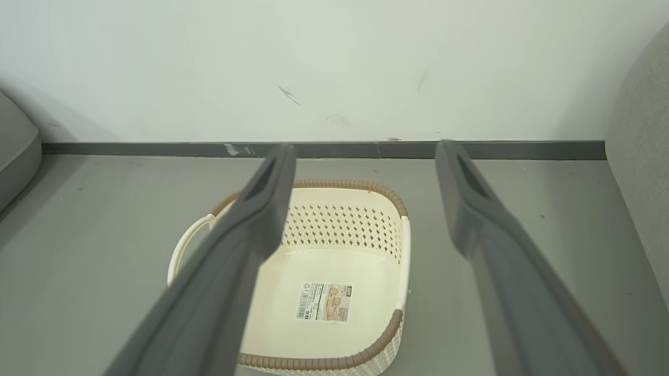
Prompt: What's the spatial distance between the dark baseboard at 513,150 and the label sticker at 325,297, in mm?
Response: Looks like 396 millimetres.

